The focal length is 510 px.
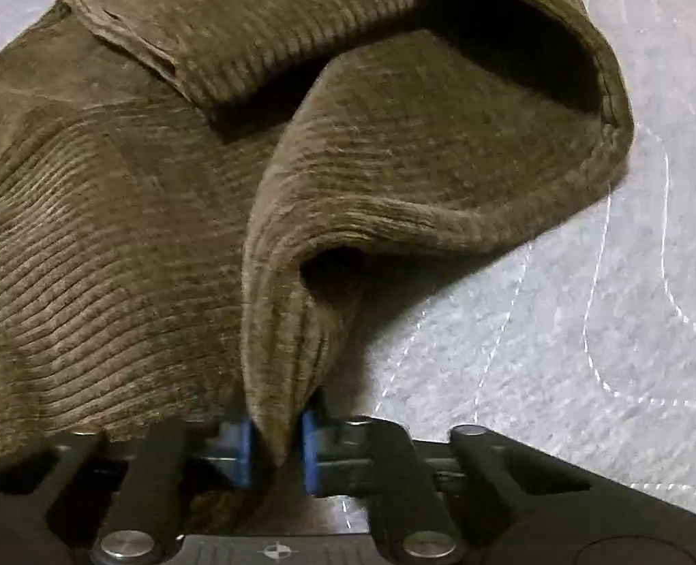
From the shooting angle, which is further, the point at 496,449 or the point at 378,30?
the point at 378,30

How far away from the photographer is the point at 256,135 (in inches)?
8.28

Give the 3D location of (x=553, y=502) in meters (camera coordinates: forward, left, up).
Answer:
(0.067, -0.032, -0.033)

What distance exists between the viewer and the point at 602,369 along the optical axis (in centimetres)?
16.4

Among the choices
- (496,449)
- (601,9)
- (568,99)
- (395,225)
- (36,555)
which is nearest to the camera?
(36,555)

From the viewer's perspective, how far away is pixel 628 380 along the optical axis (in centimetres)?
16.1

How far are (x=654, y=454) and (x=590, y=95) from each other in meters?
0.159

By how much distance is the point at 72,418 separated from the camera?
0.455 feet

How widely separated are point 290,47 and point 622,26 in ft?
0.701

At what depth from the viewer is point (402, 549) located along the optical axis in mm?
58

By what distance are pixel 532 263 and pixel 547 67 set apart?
0.362 ft

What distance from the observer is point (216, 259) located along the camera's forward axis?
16.5 centimetres

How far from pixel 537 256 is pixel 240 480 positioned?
5.69 inches

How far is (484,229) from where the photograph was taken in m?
0.178

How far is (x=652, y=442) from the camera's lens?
14.9 cm

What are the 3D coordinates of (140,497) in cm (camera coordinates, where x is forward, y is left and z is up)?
(6.5, 3.0, -3.2)

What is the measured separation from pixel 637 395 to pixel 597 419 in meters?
0.019

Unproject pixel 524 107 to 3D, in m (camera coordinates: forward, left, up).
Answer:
(0.218, -0.084, 0.081)

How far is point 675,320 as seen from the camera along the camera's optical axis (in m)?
0.170

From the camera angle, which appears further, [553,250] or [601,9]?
[601,9]

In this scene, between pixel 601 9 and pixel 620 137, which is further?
pixel 601 9

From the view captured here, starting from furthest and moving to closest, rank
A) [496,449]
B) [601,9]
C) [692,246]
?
[601,9] > [692,246] > [496,449]

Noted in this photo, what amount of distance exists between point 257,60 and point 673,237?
0.198 meters
